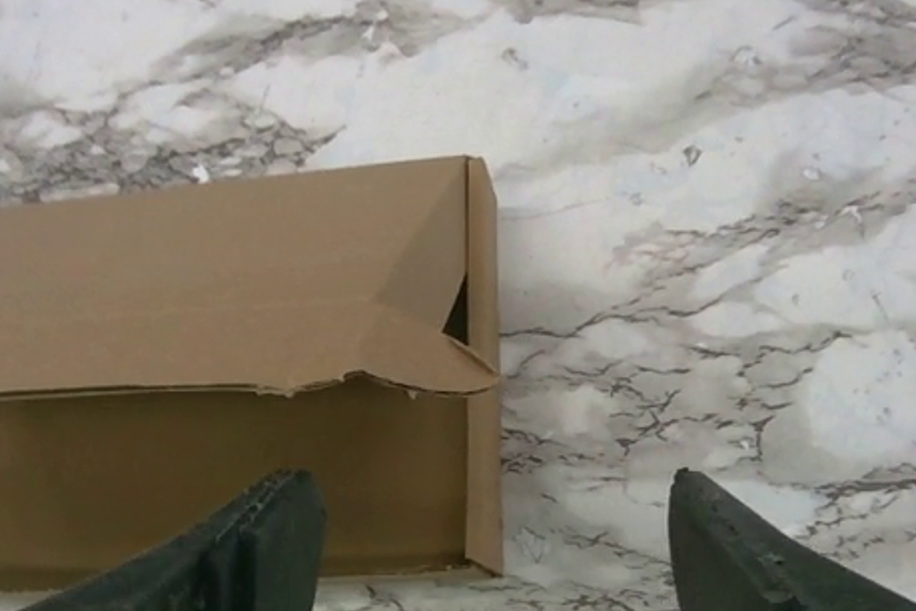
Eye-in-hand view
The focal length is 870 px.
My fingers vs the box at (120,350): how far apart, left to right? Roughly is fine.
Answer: Close to 0.06 m left.
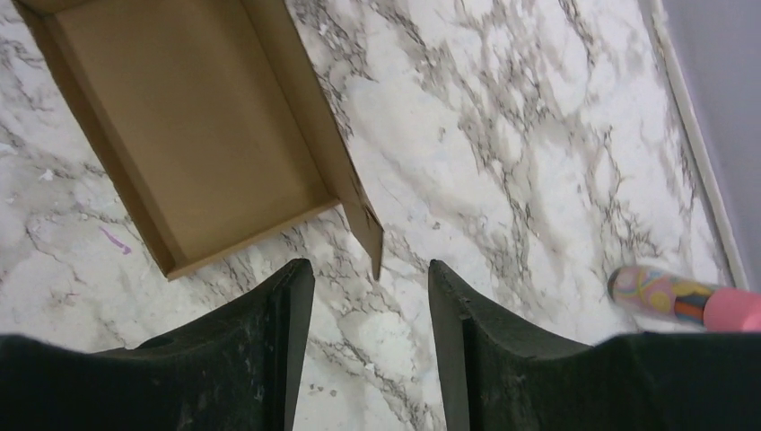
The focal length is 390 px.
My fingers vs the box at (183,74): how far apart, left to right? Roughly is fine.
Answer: Close to 0.14 m left.
